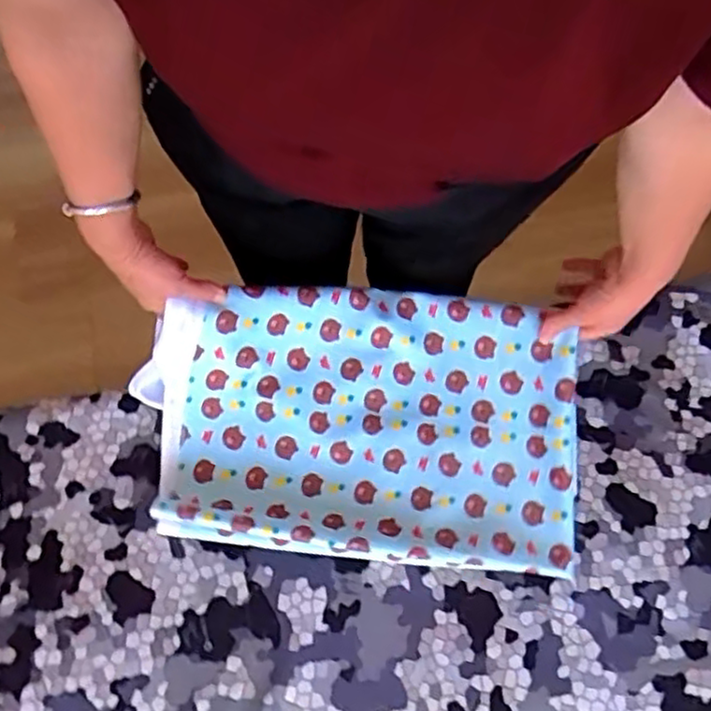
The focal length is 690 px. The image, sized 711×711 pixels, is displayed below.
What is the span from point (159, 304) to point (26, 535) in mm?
259

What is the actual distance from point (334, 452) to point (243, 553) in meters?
0.12

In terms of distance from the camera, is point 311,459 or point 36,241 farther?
point 36,241

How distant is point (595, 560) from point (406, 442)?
0.677 feet

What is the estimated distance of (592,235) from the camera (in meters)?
1.50

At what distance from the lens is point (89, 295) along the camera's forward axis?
51.92 inches

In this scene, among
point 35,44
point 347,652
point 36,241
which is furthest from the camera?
point 36,241

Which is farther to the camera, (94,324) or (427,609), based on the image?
(94,324)

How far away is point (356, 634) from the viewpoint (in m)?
0.62

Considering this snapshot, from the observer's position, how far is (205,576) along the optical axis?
0.63 metres

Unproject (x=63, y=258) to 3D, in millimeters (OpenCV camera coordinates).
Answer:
(-552, -183, 1306)

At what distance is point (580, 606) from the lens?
633mm

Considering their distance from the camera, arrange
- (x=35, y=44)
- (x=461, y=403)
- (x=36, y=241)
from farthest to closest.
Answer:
(x=36, y=241)
(x=461, y=403)
(x=35, y=44)

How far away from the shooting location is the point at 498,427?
26.42 inches

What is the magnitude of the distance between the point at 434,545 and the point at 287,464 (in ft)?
0.52

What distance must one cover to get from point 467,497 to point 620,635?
0.597ft

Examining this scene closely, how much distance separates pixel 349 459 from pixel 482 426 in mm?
133

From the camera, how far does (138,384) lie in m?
0.67

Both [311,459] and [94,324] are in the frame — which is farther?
[94,324]

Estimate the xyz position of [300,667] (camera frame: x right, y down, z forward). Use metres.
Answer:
(-0.048, 0.274, 0.608)

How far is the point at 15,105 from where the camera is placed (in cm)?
209.3

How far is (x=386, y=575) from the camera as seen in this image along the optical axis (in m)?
0.64

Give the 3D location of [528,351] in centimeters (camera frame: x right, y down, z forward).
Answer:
(16.6, -0.4, 66.6)
